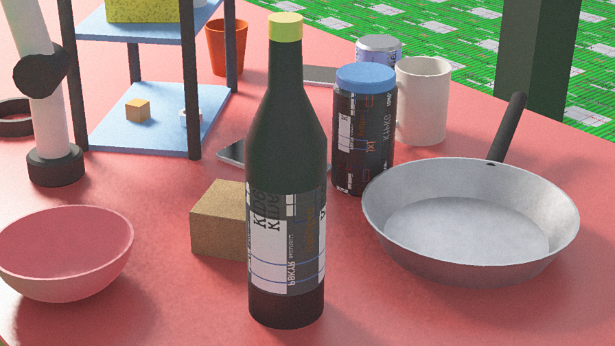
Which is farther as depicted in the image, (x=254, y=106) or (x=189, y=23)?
(x=254, y=106)

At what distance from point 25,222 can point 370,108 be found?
15.92 inches

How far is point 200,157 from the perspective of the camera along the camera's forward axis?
3.797ft

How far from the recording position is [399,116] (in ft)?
3.917

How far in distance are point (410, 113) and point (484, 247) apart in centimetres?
27.8

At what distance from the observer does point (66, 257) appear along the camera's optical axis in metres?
0.933

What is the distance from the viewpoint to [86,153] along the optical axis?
117.0cm

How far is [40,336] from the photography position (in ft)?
2.705

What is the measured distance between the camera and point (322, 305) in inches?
33.69

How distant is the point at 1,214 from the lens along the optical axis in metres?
1.025

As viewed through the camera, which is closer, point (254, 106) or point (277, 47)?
point (277, 47)

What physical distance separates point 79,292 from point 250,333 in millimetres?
170

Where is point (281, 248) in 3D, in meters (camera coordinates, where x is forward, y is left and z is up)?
(0.793, 0.024, -0.069)

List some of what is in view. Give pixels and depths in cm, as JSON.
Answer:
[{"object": "bottle", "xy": [285, 190], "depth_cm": 76.5}, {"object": "mug", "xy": [422, 100], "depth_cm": 116.7}, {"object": "pan", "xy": [471, 215], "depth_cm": 102.4}, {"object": "cube", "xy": [137, 110], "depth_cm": 122.9}]

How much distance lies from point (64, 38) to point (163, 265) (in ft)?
1.150

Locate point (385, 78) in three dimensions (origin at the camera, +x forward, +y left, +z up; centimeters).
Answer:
(100.9, -9.1, 11.0)

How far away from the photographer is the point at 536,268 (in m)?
0.894

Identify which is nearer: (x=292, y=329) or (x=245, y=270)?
(x=292, y=329)
